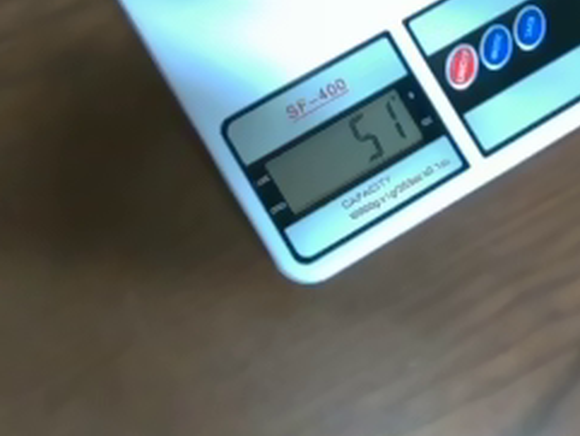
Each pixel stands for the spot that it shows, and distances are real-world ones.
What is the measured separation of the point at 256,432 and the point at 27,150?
0.423ft

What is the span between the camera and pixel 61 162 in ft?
0.935

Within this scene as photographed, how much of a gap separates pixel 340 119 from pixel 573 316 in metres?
0.109

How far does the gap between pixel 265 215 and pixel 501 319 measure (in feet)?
0.300

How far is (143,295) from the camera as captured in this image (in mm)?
276

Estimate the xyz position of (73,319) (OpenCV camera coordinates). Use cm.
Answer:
(-7.4, 3.5, 27.4)

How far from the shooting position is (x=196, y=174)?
28.4cm

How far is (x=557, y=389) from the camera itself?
0.883ft

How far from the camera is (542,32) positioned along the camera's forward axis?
0.902ft

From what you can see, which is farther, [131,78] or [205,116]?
[131,78]

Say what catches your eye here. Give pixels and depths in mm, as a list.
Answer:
- white scale (383,126): 268 mm

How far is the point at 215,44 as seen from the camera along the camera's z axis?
268 millimetres

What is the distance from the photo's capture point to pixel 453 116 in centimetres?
27.1

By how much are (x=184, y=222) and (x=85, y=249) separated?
35 mm

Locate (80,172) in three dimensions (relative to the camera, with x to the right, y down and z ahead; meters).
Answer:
(-0.074, -0.016, 0.284)

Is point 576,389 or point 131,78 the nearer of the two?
point 576,389

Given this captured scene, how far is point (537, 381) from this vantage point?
0.270 meters
